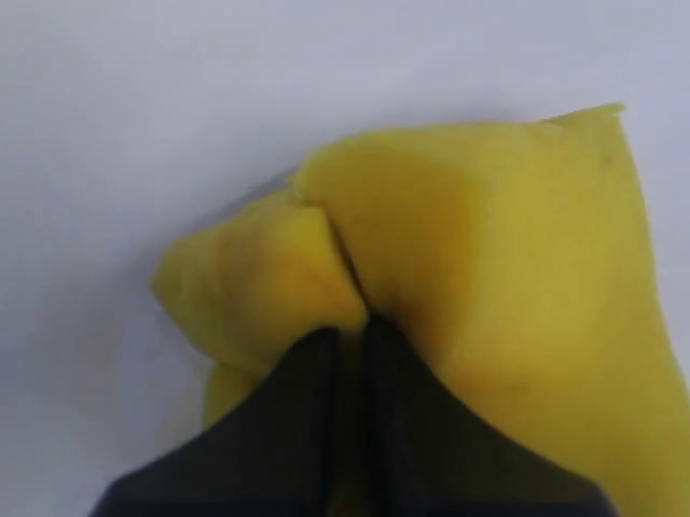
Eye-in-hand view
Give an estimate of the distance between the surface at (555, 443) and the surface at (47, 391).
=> 14.4 centimeters
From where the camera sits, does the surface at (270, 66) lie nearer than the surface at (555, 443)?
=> No
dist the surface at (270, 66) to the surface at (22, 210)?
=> 9.0 centimeters
